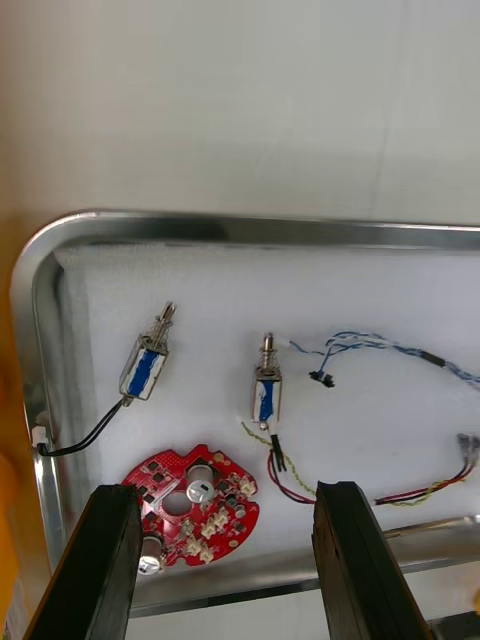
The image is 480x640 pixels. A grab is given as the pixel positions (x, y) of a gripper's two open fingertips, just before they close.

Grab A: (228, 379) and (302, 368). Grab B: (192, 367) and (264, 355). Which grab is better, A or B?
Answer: A

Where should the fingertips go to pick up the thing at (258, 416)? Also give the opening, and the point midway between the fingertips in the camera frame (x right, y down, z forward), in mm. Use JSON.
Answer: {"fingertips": [[231, 387], [298, 379]], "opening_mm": 41, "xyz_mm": [20, 43, 230]}

